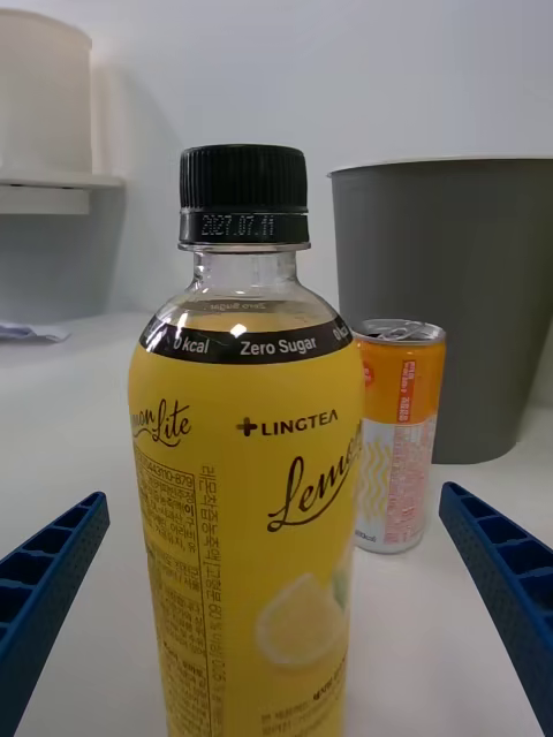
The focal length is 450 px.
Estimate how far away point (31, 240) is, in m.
1.114
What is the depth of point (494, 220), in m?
0.294
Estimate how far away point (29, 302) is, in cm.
121.1
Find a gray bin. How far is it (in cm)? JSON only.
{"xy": [480, 255], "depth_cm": 30.4}
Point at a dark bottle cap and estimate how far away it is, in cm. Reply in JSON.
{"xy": [241, 192], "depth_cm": 10.4}
